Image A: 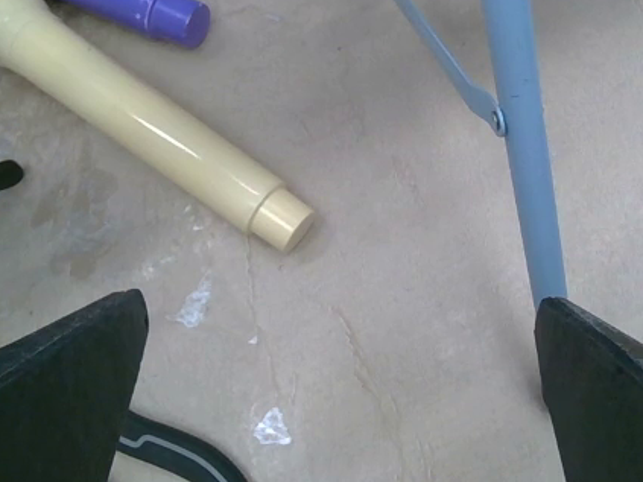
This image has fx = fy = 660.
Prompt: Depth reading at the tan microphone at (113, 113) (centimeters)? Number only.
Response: 32.3

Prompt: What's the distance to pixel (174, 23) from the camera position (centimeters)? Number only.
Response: 34.0

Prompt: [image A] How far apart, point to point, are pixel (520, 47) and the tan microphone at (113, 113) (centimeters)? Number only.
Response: 21.3

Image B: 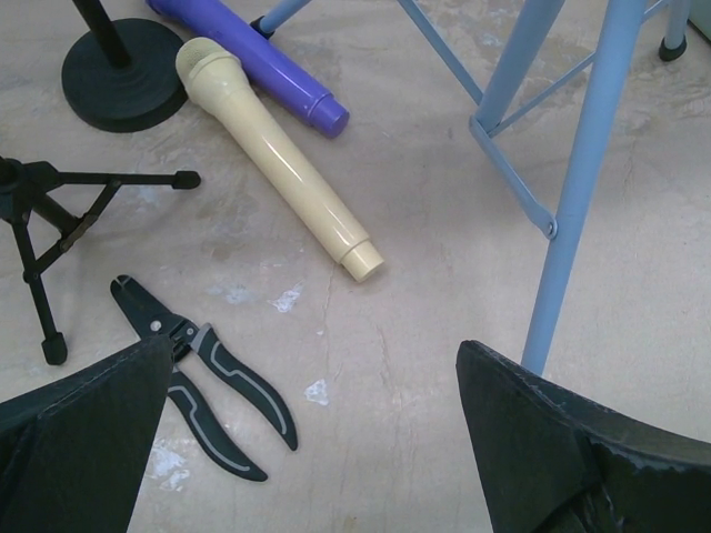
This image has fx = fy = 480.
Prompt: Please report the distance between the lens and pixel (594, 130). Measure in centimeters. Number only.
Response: 21.0

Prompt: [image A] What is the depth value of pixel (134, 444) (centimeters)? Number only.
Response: 31.1

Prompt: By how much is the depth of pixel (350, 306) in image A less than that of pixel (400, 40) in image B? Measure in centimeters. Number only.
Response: 11.3

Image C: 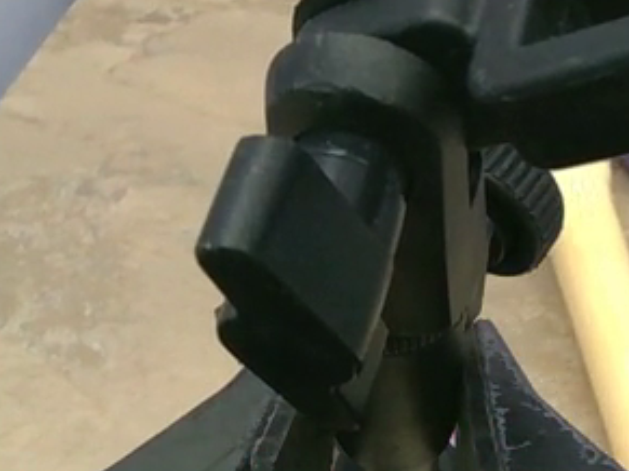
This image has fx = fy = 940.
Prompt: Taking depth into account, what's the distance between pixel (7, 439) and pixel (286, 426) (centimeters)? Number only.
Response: 32.3

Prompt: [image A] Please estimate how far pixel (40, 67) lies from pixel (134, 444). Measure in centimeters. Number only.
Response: 18.8

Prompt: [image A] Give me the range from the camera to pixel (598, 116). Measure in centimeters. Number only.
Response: 32.2

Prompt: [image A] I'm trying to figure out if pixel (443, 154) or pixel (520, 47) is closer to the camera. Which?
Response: pixel (520, 47)

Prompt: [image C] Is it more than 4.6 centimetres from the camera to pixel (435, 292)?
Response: yes

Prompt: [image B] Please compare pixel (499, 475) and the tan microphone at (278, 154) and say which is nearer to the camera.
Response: pixel (499, 475)

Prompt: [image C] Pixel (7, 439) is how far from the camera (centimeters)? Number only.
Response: 39.3

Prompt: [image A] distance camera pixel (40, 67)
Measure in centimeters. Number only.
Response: 33.2

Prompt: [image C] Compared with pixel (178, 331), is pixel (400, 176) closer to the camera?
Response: yes

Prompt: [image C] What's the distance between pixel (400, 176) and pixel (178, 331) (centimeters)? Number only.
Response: 34.3

